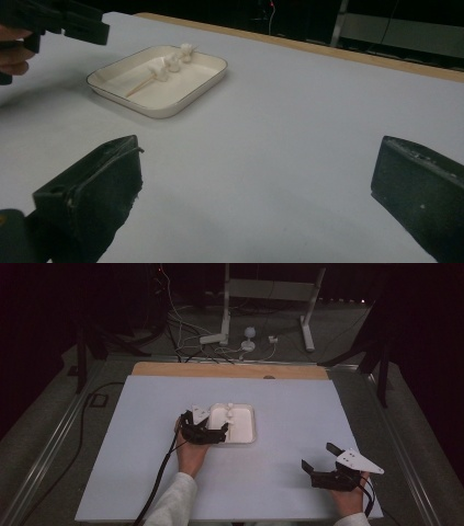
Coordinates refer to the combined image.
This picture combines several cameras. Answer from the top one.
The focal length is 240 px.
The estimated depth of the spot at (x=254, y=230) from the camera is 170 mm.
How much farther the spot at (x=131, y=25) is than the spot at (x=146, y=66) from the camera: 168 mm.
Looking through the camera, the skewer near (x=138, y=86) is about 321 mm away.
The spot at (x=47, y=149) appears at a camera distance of 234 mm.
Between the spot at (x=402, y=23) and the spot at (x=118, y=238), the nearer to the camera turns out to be the spot at (x=118, y=238).
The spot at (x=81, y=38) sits 273 mm from the camera.
